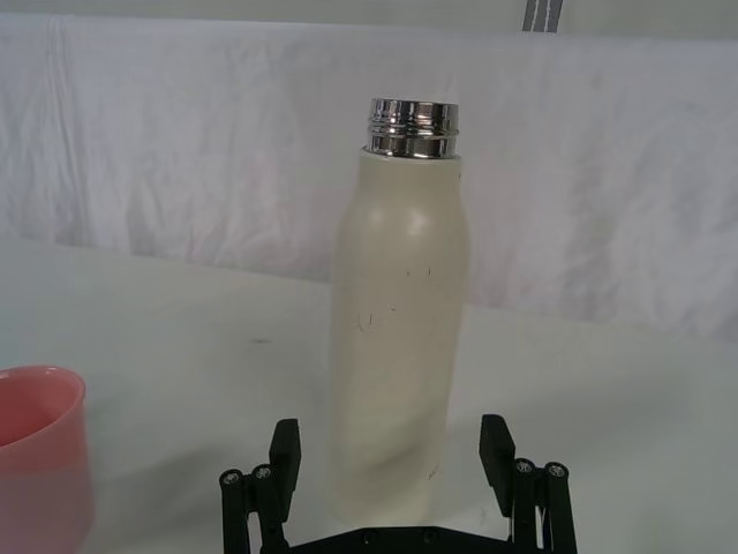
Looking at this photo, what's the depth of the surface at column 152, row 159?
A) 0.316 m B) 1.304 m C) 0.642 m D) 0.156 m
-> C)
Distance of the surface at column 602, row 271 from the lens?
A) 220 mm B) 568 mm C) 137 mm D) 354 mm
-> B)
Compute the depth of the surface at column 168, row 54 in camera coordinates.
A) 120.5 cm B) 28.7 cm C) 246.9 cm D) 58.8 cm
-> D)
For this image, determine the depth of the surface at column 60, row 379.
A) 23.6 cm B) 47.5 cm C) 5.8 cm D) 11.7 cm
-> A)
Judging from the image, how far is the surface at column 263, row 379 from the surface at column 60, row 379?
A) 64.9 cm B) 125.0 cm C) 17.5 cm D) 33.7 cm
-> C)
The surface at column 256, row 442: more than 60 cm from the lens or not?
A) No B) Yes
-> A)
